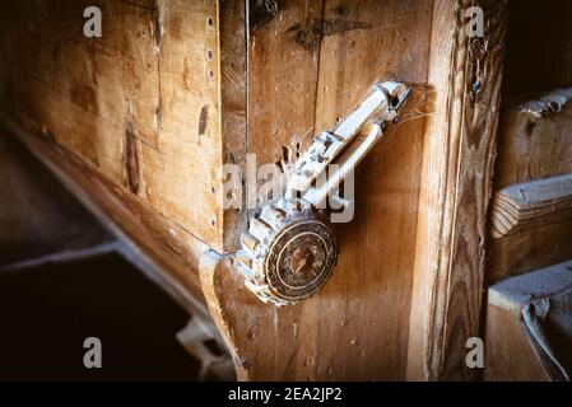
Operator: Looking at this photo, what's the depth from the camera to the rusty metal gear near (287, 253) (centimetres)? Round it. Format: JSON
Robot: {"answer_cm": 88}
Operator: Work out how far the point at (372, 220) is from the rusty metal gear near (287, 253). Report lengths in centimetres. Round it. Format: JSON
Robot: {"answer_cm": 14}
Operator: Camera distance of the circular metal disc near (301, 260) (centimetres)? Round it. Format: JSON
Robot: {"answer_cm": 89}
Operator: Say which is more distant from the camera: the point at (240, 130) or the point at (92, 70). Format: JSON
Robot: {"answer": "point at (92, 70)"}
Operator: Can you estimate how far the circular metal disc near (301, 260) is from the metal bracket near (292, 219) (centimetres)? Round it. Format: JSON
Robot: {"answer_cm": 4}
